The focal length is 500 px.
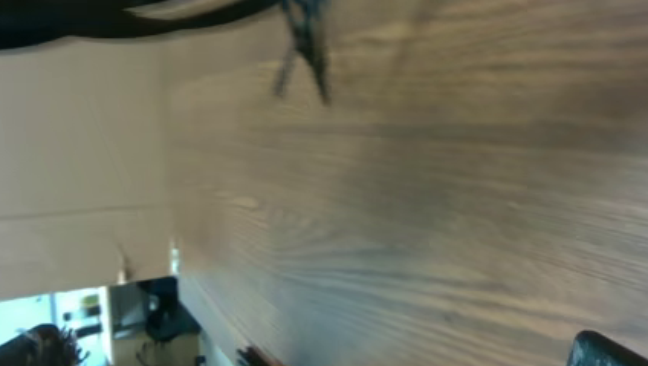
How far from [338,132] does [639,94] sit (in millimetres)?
252

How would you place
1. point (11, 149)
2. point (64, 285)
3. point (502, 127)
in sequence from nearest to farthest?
point (502, 127) < point (11, 149) < point (64, 285)

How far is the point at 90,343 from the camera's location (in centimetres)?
333.2

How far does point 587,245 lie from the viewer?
0.239 metres

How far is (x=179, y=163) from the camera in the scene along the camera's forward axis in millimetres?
938

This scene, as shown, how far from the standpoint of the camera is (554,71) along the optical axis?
24.6cm

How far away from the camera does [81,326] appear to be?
3.320m

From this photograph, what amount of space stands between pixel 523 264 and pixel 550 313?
0.094ft

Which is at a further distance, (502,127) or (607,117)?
(502,127)

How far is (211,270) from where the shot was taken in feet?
2.637

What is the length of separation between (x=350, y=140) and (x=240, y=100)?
0.856 feet

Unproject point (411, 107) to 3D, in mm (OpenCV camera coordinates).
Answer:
(61, -52, 344)

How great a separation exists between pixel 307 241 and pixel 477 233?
0.226m

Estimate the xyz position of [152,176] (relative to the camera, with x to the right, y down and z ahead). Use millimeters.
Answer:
(-335, -12, 967)

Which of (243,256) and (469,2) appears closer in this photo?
(469,2)

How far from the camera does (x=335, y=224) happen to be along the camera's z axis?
0.449 metres

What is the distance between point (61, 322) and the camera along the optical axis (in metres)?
3.270

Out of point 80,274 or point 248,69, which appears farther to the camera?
point 80,274

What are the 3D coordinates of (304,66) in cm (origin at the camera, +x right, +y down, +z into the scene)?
(-1.8, -11.2, 47.5)

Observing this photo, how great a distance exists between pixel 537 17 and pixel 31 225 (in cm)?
88.6

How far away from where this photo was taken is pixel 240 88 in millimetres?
628

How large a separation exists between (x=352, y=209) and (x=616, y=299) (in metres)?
0.227

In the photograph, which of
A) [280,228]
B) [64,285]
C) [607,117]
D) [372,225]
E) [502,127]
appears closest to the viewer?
[607,117]
